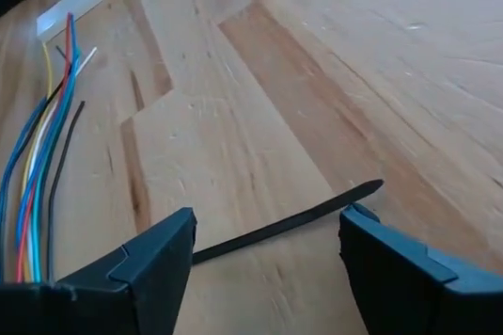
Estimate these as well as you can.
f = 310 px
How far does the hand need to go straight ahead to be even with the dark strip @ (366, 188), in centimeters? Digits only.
0.7
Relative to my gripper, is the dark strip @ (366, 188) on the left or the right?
right
